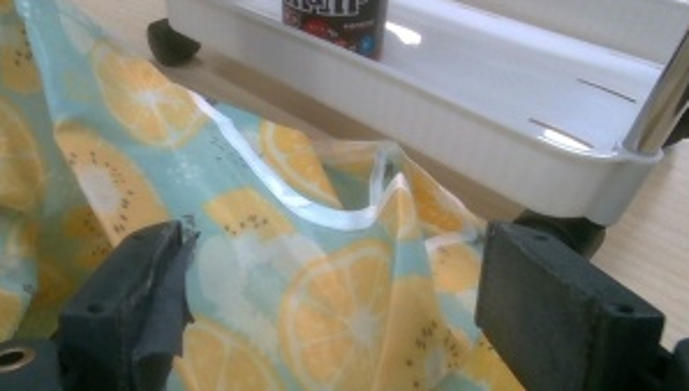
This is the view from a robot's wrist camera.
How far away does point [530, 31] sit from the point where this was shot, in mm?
391
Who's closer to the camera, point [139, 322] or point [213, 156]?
point [139, 322]
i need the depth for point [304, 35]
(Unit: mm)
277
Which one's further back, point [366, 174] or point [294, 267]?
point [366, 174]
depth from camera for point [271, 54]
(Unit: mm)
301
